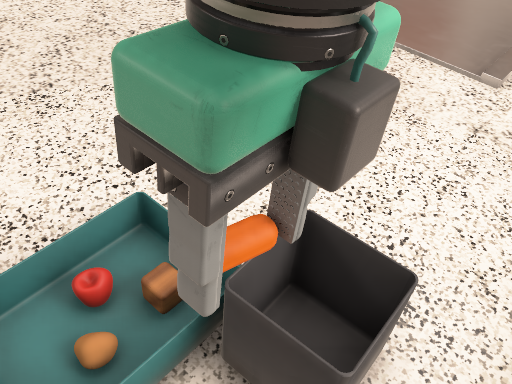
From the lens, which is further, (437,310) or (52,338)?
(437,310)

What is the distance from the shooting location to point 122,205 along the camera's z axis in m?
0.569

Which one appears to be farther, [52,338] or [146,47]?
[52,338]

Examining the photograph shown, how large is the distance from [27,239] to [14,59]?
46.1 cm

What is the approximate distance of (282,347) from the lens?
1.294ft

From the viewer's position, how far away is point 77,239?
1.769ft

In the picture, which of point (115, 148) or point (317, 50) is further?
point (115, 148)

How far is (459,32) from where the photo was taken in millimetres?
1108

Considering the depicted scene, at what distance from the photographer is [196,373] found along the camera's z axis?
484 millimetres

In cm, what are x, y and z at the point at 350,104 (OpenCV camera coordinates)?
(2.9, -2.7, 14.5)

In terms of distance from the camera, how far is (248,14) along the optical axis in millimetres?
135

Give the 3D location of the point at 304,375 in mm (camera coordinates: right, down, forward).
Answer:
(40, 153, 395)

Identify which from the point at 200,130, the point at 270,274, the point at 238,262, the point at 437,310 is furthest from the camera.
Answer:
the point at 437,310

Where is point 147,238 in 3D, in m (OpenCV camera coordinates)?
(-0.137, 0.059, 0.602)

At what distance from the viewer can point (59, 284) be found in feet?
1.782

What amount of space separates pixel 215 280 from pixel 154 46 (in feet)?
0.356

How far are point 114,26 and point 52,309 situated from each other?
2.287 feet

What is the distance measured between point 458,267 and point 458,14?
82.5 centimetres

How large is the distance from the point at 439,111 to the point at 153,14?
65.4 cm

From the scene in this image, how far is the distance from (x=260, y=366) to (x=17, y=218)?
1.240 ft

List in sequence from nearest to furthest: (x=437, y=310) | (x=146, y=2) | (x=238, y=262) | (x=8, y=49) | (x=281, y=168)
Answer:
(x=281, y=168)
(x=238, y=262)
(x=437, y=310)
(x=8, y=49)
(x=146, y=2)

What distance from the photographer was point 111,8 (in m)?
1.078

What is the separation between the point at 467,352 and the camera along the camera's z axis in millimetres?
525
